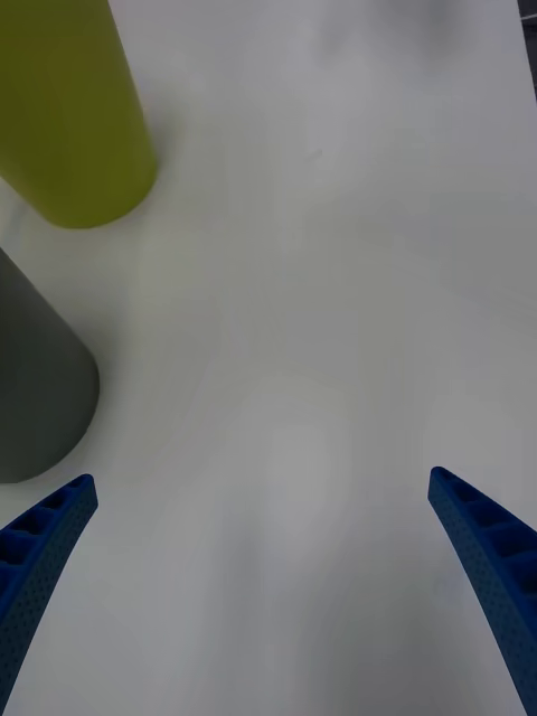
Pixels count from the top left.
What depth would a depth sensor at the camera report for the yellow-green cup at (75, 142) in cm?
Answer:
39.5 cm
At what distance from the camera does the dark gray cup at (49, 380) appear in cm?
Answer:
33.1 cm
